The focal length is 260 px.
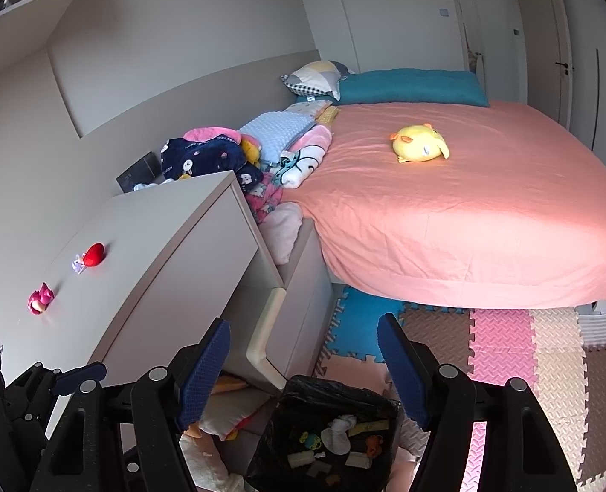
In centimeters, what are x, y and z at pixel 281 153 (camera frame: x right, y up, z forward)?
(-7.6, 33.3, 90.0)

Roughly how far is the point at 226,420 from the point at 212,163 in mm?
748

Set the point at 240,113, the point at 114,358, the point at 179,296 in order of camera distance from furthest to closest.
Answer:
1. the point at 240,113
2. the point at 179,296
3. the point at 114,358

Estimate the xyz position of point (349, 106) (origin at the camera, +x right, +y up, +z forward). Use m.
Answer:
(0.317, 0.968, 1.614)

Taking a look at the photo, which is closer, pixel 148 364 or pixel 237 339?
pixel 148 364

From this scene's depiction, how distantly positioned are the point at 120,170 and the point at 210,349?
823 millimetres

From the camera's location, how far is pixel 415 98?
4.770 feet

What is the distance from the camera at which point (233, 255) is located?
463 millimetres

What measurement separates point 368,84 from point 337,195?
1.25 meters

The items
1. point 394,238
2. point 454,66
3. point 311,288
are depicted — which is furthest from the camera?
point 454,66

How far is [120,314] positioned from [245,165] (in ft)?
1.87

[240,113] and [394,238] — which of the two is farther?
[240,113]

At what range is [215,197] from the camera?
1.336ft

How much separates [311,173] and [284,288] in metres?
0.47

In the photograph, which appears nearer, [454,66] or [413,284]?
[413,284]

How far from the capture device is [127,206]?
1.653ft

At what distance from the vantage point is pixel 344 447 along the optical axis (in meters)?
0.61

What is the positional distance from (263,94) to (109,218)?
1237 mm

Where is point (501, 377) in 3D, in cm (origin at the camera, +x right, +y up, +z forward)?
(68.9, -44.6, 62.5)

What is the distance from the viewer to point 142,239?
350 millimetres

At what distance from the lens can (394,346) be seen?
0.10 m

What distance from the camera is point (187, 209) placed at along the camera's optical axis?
37.7 cm

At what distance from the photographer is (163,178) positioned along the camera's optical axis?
0.81 meters
